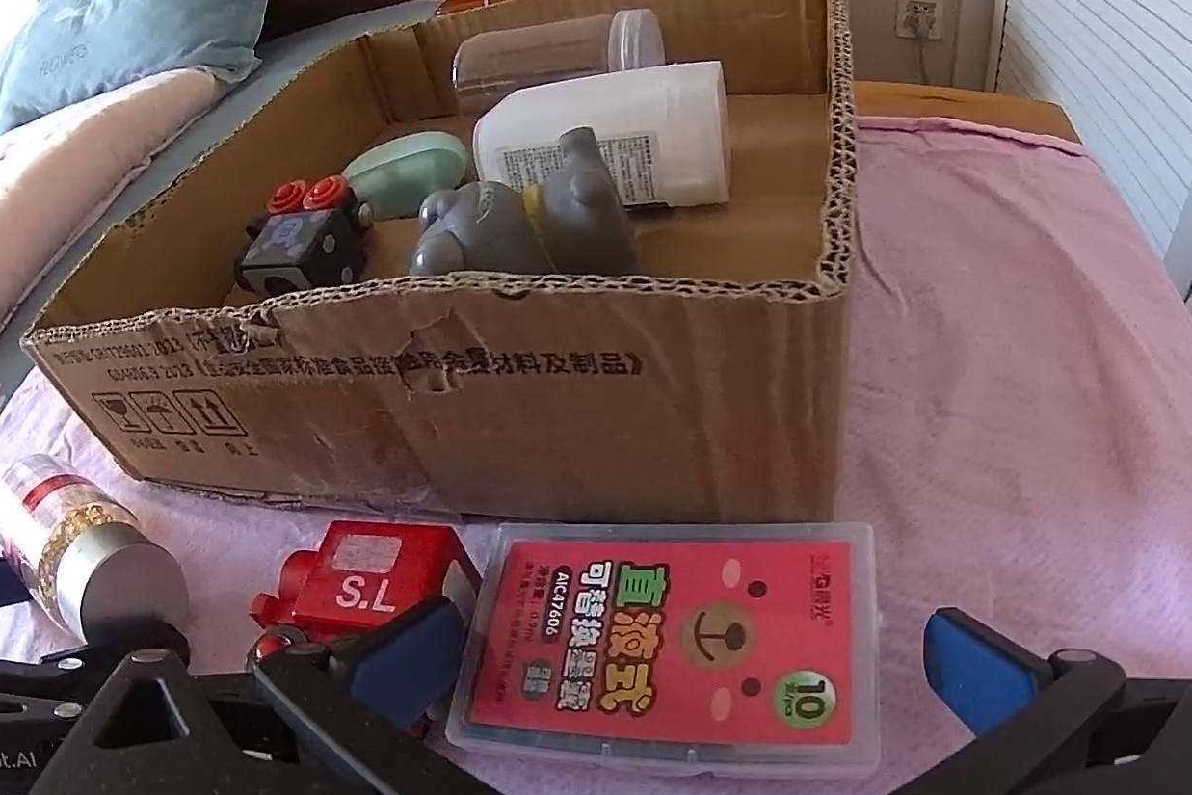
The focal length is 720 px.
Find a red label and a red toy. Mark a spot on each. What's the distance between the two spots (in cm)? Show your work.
Red label: at (604, 640), depth: about 13.1 cm
Red toy: at (369, 570), depth: about 15.1 cm
Offset across the image: about 5.8 cm
Depth offset = 15.1 - 13.1 = 2.0 cm
Straight-line distance = sqrt(offset across the image^2 + depth offset^2) = sqrt(5.8^2 + 2.0^2) = 6.1 cm
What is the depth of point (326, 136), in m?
0.301
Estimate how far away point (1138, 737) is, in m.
0.073
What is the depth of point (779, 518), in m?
0.159
